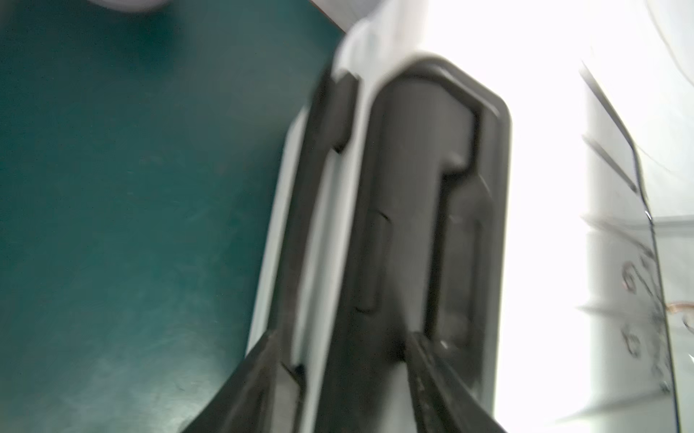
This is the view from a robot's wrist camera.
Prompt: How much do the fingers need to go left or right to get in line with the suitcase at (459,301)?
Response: Right by 5.0 cm.

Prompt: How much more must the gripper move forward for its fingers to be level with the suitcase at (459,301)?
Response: 1.6 cm.

